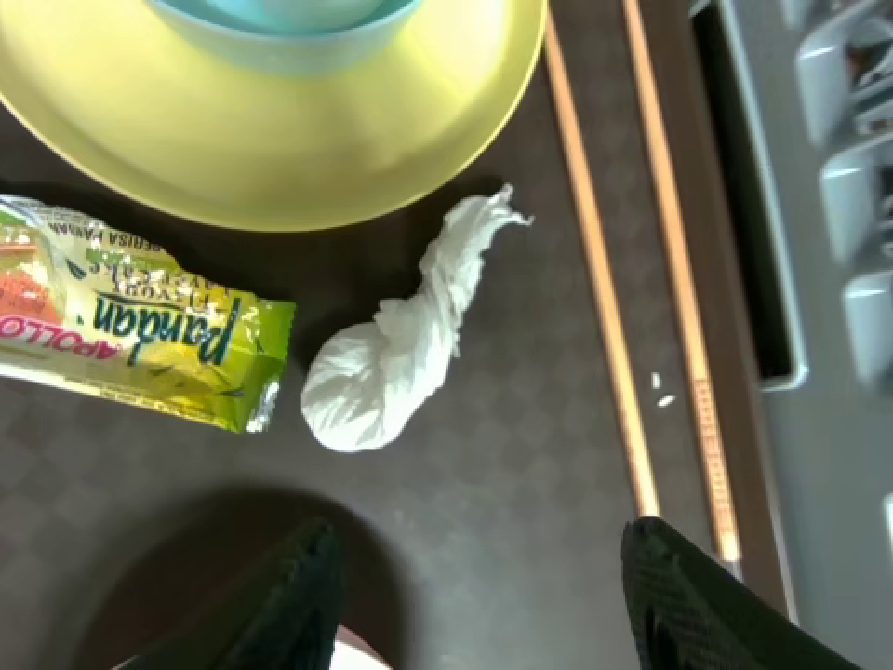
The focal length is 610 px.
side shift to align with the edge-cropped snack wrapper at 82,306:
left 11.9 cm
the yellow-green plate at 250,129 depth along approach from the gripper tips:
14.0 cm
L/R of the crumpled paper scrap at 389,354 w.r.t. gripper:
left
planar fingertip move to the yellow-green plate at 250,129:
left 7.5 cm, up 4.6 cm
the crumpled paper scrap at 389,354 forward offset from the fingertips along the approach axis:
9.7 cm
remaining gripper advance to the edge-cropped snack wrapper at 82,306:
9.6 cm
